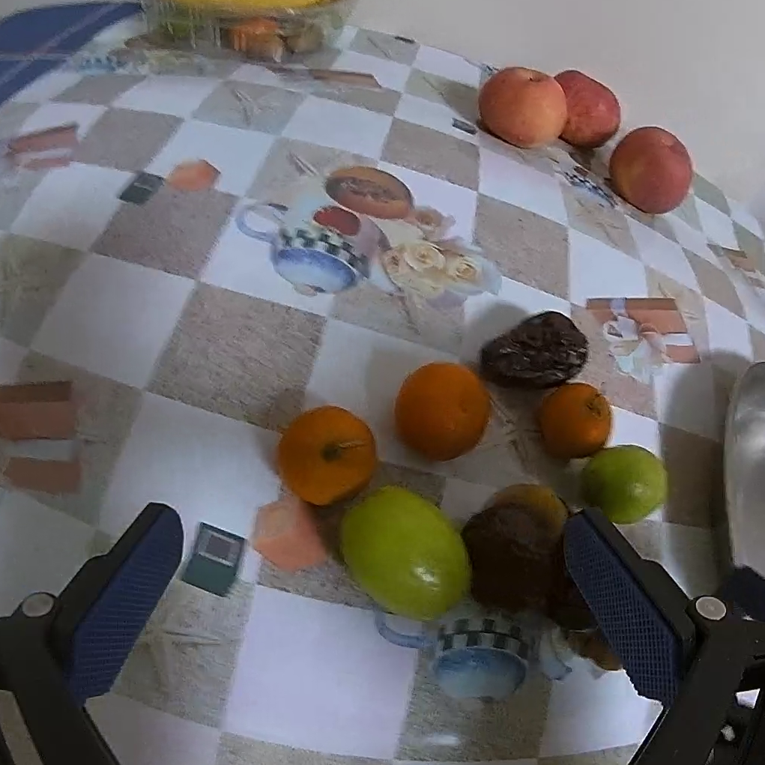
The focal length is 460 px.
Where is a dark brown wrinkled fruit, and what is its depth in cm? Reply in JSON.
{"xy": [542, 354], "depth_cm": 20.5}
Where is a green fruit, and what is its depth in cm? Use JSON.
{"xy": [401, 550], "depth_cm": 14.1}
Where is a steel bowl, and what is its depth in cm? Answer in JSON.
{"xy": [759, 448], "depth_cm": 25.0}
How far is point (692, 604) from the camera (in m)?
0.064
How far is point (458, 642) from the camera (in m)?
0.159
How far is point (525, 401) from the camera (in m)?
0.220
